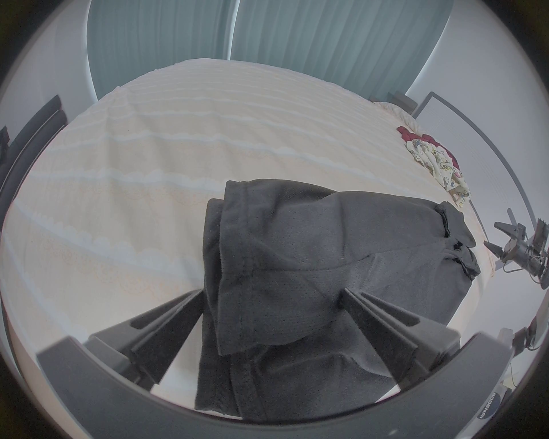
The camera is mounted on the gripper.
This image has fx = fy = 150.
how much farther is the surface at (392, 133) compared to the surface at (382, 239)
Round it.
13 inches.
Please determine how far apart the surface at (309, 147) and the surface at (278, 186) are. Round it.
5 inches.
Estimate the distance from the camera to the surface at (300, 99). Round it.
13 inches.
How far away from the viewer does the surface at (309, 147) sit? Round it.
8 inches.
